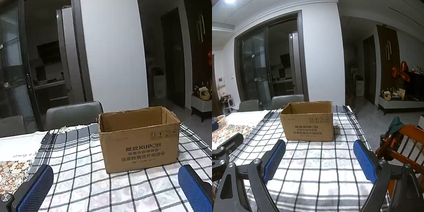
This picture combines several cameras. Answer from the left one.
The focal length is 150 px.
What would you say the width of the open-topped cardboard box at x=139, y=145 is? Reply in plain English.
It measures about 0.226 meters.

